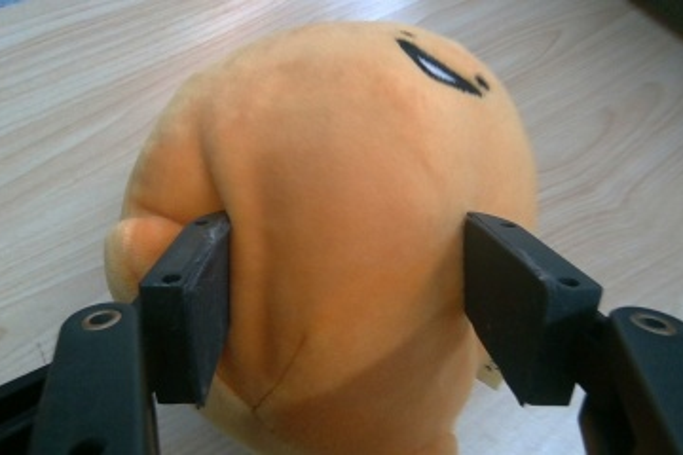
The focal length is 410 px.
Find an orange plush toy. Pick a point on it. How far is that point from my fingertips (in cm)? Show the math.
Where the fingertips would meet: pixel (346, 255), depth ~ 11.4 cm
Orange plush toy: pixel (342, 137), depth ~ 9.4 cm
Forward = object depth - fingertip depth = 9.4 - 11.4 = -2.0 cm
Right of the fingertips ~ -0.2 cm
Down from the fingertips ~ -2.8 cm
Total distance = sqrt(forward**2 + right**2 + down**2) = sqrt((-2.0)**2 + (-0.2)**2 + (-2.8)**2) = 3.4 cm
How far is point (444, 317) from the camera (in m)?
0.096
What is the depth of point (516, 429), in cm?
16.1
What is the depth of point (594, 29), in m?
0.267
